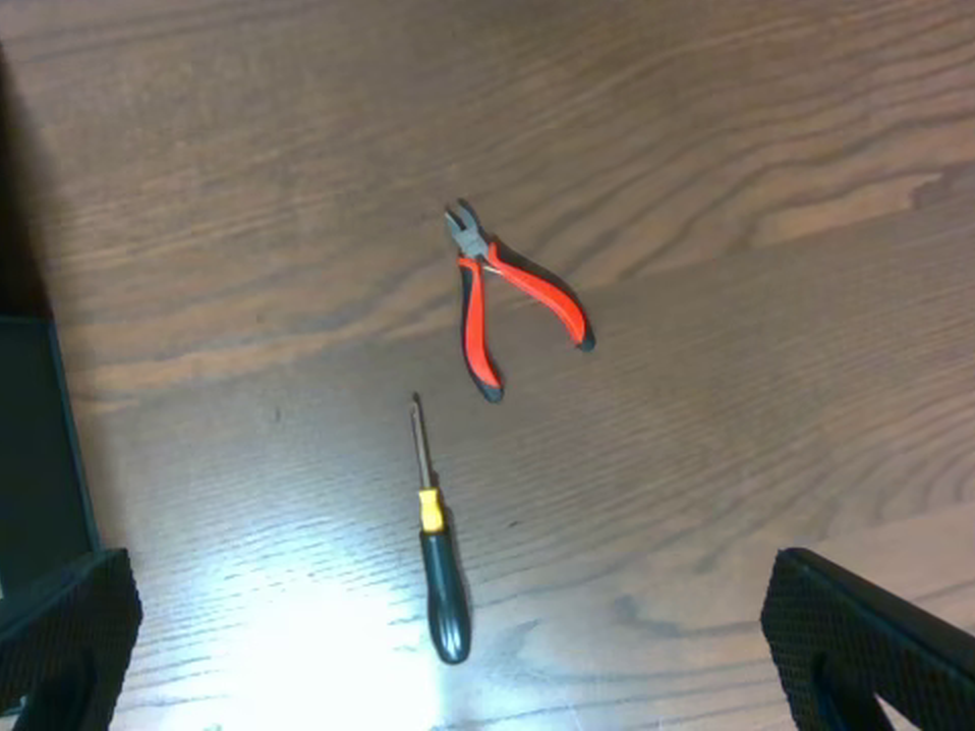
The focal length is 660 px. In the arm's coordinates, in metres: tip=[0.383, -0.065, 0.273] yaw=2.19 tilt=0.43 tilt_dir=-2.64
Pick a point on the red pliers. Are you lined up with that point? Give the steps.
Red pliers: pixel (485, 253)
Spot straight below the gripper: (421, 422)
Gap right in the picture ≈ 0.035 m
Gap up in the picture ≈ 0.095 m
Picture right, in the arm's axes = (cos(yaw), sin(yaw)) = (cos(2.19), sin(2.19)) = (-0.580, 0.814)
Picture up, in the arm's axes = (-sin(yaw), cos(yaw)) = (-0.814, -0.580)
Move = gap right × picture right + gap up × picture up = 0.035 × (-0.580, 0.814) + 0.095 × (-0.814, -0.580) = (-0.098, -0.027) m
Target = tip + move = (0.383, -0.065) + (-0.098, -0.027) = (0.285, -0.092) m
Length of the move = √((-0.098)² + (-0.027)²) = 0.102 m
Lined up (within 0.02 m)? 0.102 ≥ 0.02, so no
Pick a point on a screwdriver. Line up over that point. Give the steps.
Screwdriver: pixel (448, 607)
Spot straight below the gripper: (421, 422)
Gap right in the picture ≈ 0.016 m
Gap up in the picture ≈ -0.103 m
Picture right, in the arm's axes = (cos(yaw), sin(yaw)) = (cos(2.19), sin(2.19)) = (-0.580, 0.814)
Picture up, in the arm's axes = (-sin(yaw), cos(yaw)) = (-0.814, -0.580)
Move = gap right × picture right + gap up × picture up = 0.016 × (-0.580, 0.814) + (-0.103) × (-0.814, -0.580) = (0.075, 0.073) m
Target = tip + move = (0.383, -0.065) + (0.075, 0.073) = (0.458, 0.008) m
Length of the move = √(0.075² + 0.073²) = 0.105 m
Lined up before the move (within 0.02 m)? 0.105 ≥ 0.02, so no
